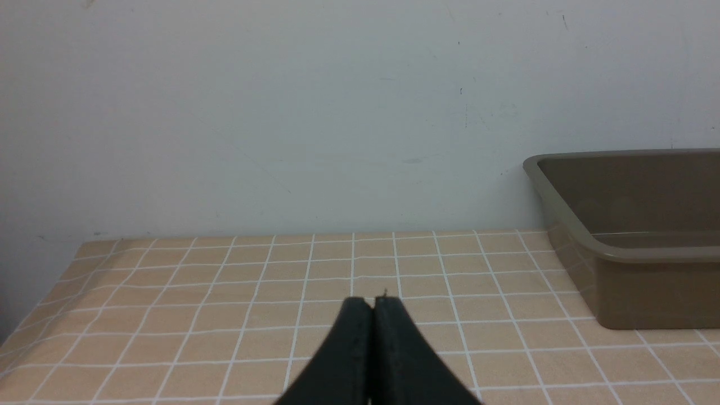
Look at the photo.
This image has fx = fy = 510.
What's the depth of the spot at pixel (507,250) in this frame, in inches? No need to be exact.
21 in

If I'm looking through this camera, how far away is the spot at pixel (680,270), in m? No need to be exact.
0.37 m

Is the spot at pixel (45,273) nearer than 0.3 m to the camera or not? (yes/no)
no

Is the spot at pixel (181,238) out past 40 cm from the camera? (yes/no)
yes

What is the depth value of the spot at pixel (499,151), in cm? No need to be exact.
56 cm

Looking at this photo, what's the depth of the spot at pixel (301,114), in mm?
535 mm

